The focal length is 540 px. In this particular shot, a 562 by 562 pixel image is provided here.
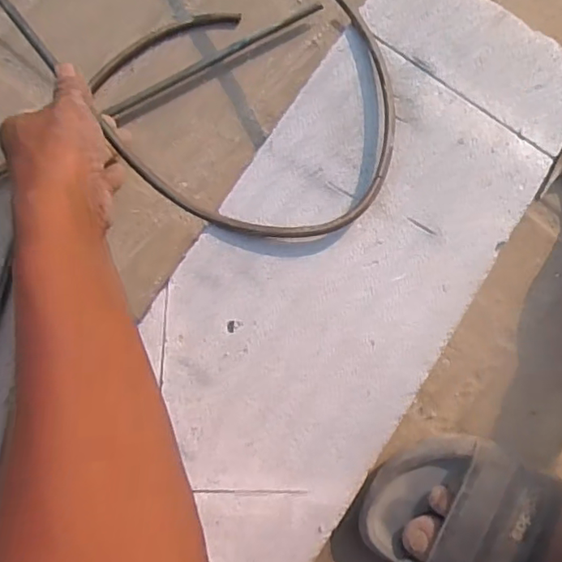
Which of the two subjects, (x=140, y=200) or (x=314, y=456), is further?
(x=140, y=200)

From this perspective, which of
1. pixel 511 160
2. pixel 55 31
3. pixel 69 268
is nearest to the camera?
pixel 69 268

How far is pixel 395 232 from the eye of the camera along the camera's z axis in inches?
16.30

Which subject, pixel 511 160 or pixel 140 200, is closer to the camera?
pixel 511 160

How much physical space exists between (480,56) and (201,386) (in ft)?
1.102

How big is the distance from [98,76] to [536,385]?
0.473m

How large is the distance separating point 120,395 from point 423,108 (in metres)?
0.292

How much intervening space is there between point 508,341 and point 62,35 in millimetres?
474

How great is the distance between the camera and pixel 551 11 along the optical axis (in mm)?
459

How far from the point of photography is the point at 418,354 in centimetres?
41.3

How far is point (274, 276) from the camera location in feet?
1.386

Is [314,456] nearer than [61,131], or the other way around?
[61,131]

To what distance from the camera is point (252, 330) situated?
42.4cm

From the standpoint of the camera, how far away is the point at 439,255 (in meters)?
0.411

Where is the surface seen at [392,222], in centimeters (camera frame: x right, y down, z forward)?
(9.0, -4.7, 41.5)

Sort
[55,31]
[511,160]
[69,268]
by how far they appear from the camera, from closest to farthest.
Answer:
[69,268] → [511,160] → [55,31]

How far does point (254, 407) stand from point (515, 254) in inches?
10.54

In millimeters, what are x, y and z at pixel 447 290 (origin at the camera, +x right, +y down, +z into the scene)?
(133, 7, 410)

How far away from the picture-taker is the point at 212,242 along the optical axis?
0.423 meters

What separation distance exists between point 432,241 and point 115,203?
27.1 centimetres

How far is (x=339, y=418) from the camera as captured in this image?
41.7 cm

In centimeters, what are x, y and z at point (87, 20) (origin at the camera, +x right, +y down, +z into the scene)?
(-16.1, -22.8, 49.5)

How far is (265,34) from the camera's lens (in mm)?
481
